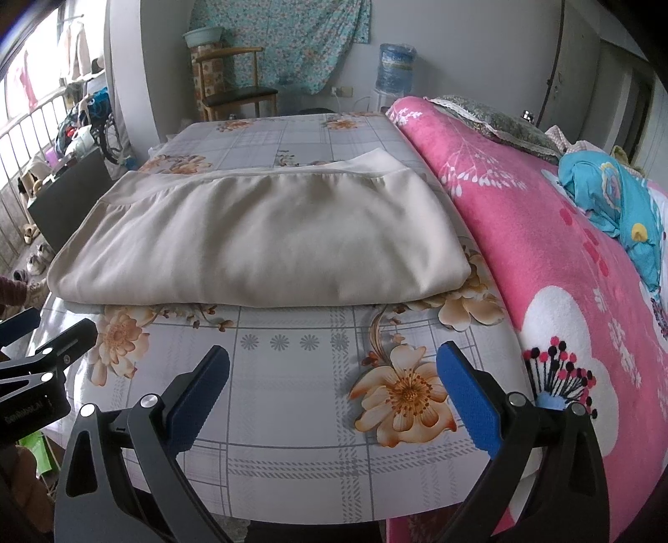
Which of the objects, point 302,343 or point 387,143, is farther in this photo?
point 387,143

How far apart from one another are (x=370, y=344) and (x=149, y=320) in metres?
0.204

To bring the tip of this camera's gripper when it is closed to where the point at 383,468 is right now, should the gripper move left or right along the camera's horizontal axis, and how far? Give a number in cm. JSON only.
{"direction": "right", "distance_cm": 3.4}

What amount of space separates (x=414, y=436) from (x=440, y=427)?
0.021 m

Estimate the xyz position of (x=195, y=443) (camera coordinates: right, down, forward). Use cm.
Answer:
(-9.7, 12.0, 13.6)

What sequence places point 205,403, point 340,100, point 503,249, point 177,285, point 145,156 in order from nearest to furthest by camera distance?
point 205,403, point 177,285, point 503,249, point 145,156, point 340,100

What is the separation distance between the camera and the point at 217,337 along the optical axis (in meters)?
0.195

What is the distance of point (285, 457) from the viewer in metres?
0.137

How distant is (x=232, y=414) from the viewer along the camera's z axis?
155 millimetres

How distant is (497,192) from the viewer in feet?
1.025

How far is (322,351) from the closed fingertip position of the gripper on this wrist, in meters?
0.067

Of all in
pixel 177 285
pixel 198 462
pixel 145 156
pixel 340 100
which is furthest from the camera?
pixel 340 100

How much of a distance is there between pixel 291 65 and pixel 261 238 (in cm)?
190.9

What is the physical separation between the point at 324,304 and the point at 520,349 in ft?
0.617

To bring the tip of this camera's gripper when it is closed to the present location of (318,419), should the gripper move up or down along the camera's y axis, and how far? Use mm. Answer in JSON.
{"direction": "down", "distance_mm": 62}

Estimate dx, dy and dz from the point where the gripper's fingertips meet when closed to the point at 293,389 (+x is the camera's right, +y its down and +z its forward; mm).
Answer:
(-28, 46, 43)

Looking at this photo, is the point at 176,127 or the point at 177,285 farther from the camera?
the point at 176,127

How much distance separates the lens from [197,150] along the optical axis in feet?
1.447

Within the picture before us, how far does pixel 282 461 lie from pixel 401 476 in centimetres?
7.9

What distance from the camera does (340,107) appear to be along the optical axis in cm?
164.6

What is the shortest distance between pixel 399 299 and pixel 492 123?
23.85 inches

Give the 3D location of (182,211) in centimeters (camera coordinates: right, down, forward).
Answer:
(-15.3, -6.7, 22.9)

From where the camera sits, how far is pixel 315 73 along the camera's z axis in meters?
1.434

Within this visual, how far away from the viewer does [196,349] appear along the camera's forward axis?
187 millimetres

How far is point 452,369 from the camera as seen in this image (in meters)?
0.091

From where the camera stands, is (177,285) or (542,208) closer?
(177,285)

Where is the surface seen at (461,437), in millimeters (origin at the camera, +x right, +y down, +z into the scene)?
(95, 117, 141)
